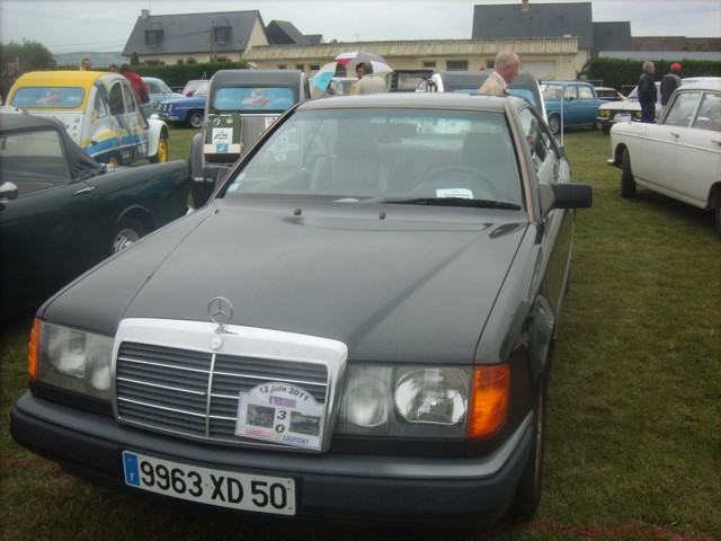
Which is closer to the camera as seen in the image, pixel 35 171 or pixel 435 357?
pixel 435 357

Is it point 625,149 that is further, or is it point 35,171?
point 625,149

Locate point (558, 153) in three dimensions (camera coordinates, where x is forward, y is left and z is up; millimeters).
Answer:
(5004, -1382, 815)

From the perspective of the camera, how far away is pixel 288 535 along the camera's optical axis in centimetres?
263

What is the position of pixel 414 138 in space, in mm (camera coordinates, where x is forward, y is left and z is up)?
(3475, -260, 643)

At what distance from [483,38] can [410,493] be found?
2575 inches

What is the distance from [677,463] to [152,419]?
2254 mm

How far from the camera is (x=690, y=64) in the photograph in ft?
121

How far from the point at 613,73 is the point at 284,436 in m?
42.0

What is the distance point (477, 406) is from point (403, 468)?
0.91ft

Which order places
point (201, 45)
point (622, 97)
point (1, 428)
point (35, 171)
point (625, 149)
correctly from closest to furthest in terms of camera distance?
point (1, 428)
point (35, 171)
point (625, 149)
point (622, 97)
point (201, 45)

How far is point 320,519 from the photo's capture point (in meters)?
2.07

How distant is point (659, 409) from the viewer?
3646 mm

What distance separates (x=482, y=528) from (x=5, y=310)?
3.47 meters

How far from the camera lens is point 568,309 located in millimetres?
5180

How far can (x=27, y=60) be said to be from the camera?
3272cm

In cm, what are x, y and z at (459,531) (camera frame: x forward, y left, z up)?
(207, -29, -76)

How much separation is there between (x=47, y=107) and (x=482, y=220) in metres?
8.22

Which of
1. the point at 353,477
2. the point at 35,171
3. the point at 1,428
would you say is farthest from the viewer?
the point at 35,171

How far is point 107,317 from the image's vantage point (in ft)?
7.68

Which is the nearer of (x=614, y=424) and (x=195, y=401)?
(x=195, y=401)

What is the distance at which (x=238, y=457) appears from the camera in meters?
2.11

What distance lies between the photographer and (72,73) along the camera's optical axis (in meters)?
9.83
